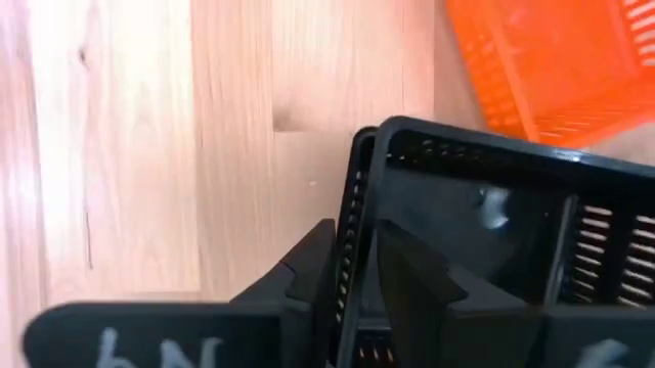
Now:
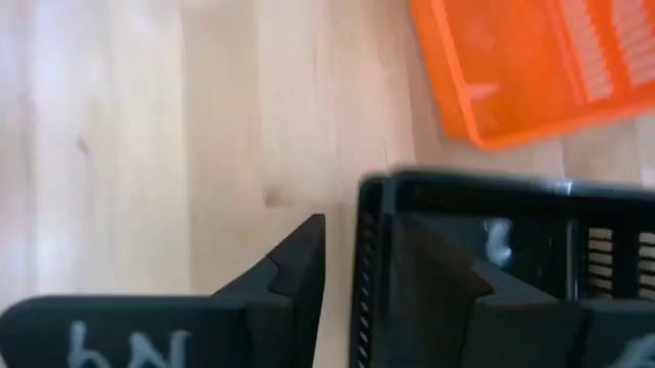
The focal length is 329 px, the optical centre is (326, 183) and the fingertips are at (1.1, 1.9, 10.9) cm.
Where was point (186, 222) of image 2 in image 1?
[193, 155]
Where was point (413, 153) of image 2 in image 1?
[432, 74]
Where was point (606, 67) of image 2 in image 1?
out of view
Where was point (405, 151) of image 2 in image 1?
[423, 71]
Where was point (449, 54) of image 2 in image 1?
out of view
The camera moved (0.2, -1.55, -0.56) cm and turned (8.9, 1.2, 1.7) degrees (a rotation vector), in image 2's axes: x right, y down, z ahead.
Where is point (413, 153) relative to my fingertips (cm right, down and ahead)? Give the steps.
Match in image 1: (432, 74)
Lens distortion: small
Corrected for the turn = (432, 74) rotated by (-8.9, -1.2, -1.7) degrees = (418, 126)
Disparity in y = 126 − 153 = -27 px
Pixels from centre = 126 − 183 = -57 px
Depth = (focal length × move down − pixels from centre × move ahead) / disparity = (329 × (-1.55) − (-57) × (-0.56)) / (-27) = (-509.95 − 31.92) / (-27) = -541.87 / (-27) = 20.1 cm
Right of the camera = (x − centre x) × depth / focal length = (413 − 326) × 20.1 / 329 = 5.3 cm
Down from the camera = (y − centre y) × depth / focal length = (153 − 183) × 20.1 / 329 = -1.8 cm
Offset = (right, down, depth) − fingertips = (5.3, -1.8, 20.1) − (1.1, 1.9, 10.9) = (4.2, -3.7, 9.2) cm
Between the fingers? no
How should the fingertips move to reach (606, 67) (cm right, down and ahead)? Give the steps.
Match in image 1: out of view, so can't triangulate
Depth ≈ 20.0 cm
Right of the camera ≈ 17.3 cm
Down from the camera ≈ -7.1 cm
Offset = (right, down, depth) − fingertips = (17.3, -7.1, 20.0) − (1.1, 1.9, 10.9) = (16.2, -9.0, 9.1) cm
Between the fingers? no
